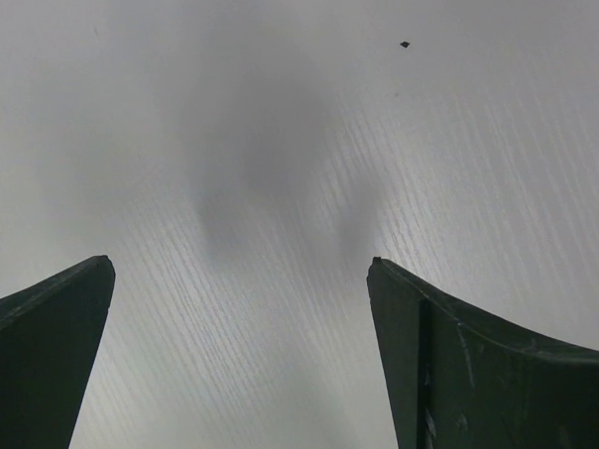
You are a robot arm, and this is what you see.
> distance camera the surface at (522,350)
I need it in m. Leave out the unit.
0.074
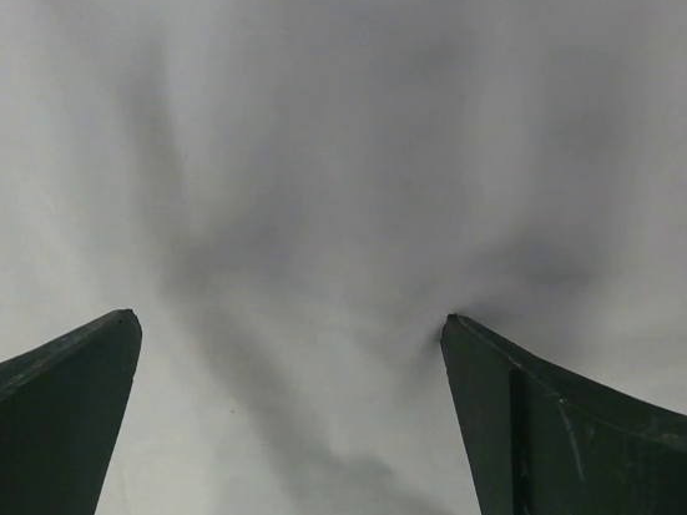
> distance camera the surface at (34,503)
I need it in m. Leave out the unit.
0.091
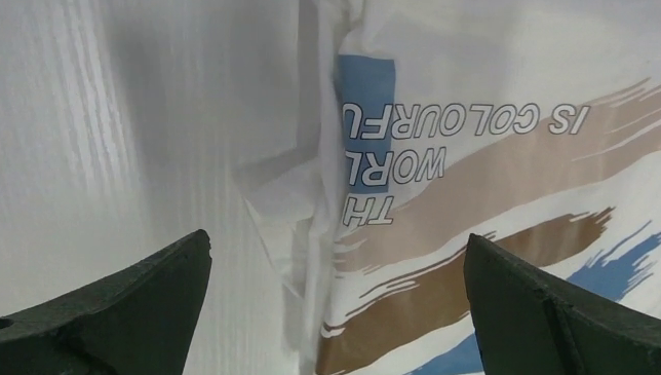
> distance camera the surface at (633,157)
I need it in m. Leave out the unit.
0.205
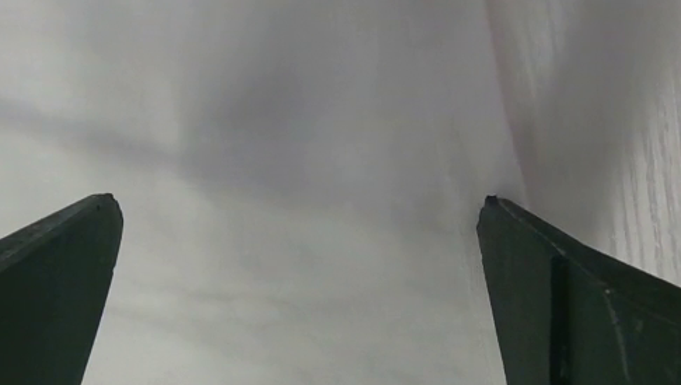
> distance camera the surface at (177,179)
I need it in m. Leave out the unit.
0.177
